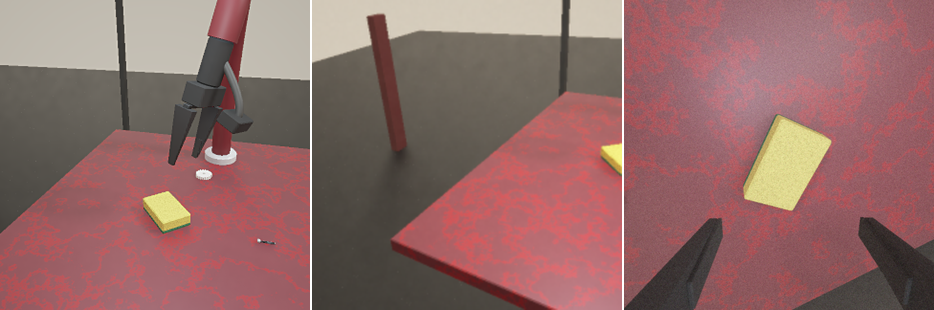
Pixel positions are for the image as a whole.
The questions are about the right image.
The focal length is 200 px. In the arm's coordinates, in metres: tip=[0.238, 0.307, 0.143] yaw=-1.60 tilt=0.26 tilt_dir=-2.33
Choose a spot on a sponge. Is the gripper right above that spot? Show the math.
Sponge: pixel (785, 163)
Where the gripper would land: (760, 144)
Offset right in the image ≈ 0.023 m
Offset up in the image ≈ -0.013 m
Image right, in the arm's axes = (cos(yaw), sin(yaw)) = (cos(-1.60), sin(-1.60)) = (-0.029, -1.000)
Image up, in the arm's axes = (-sin(yaw), cos(yaw)) = (1.000, -0.029)
Move = offset right × image right + offset up × image up = 0.023 × (-0.029, -1.000) + (-0.013) × (1.000, -0.029) = (-0.014, -0.023) m
New position = tip + move = (0.238, 0.307) + (-0.014, -0.023) = (0.224, 0.284) m
Length of the move = √((-0.014)² + (-0.023)²) = 0.027 m
Lined up (within 0.02 m)? 0.027 ≥ 0.02, so no
